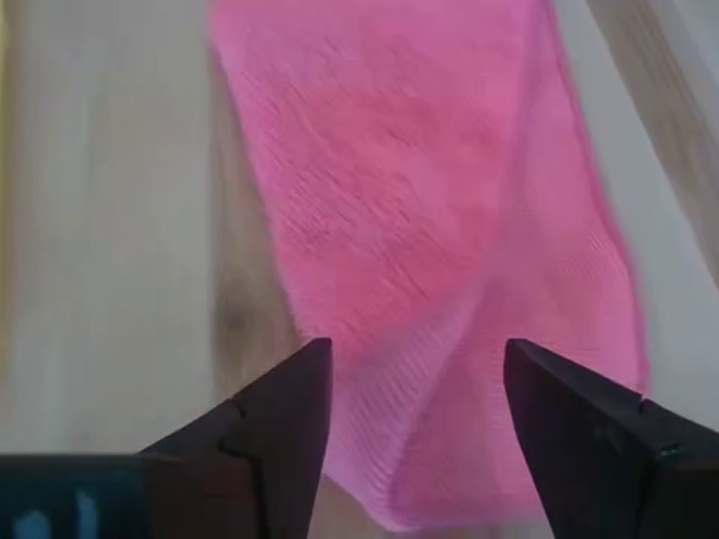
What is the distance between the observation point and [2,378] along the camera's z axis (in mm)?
146

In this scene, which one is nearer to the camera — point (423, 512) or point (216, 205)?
point (423, 512)

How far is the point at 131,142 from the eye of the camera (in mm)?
183

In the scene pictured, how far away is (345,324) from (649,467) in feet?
0.328

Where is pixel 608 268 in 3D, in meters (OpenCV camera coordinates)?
(0.087, 0.000, 0.166)

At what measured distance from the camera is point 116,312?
15.6 cm

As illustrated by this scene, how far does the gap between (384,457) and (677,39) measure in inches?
9.04

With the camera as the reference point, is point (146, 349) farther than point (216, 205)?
No

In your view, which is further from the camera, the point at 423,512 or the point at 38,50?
the point at 38,50

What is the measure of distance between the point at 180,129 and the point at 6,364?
98mm

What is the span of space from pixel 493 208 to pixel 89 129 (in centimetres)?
15.2

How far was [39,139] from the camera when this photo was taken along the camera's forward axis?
0.182m

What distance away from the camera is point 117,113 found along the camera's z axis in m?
0.189

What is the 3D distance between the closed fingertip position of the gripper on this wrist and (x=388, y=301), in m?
0.045

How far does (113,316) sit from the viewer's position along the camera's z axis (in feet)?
0.510

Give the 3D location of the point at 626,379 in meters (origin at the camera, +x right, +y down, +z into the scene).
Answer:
(0.084, 0.034, 0.149)

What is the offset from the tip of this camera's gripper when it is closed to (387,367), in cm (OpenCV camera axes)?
(-0.6, 0.9, 3.4)

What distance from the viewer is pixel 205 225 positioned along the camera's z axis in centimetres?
17.0

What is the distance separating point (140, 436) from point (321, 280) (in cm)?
6.9

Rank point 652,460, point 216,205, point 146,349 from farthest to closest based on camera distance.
point 216,205 > point 146,349 > point 652,460

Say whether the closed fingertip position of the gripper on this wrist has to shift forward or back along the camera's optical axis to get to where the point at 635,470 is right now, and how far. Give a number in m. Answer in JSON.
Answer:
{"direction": "back", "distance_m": 0.048}

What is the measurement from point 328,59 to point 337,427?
0.135 metres

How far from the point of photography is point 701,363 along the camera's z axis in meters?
0.157

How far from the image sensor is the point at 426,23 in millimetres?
201

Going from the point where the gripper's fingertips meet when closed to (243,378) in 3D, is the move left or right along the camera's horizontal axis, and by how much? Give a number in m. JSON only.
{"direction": "left", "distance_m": 0.049}

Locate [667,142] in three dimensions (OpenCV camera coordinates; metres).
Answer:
(0.126, -0.052, 0.195)

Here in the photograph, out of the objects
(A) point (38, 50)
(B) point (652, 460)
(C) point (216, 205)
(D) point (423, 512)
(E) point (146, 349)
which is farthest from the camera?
(A) point (38, 50)
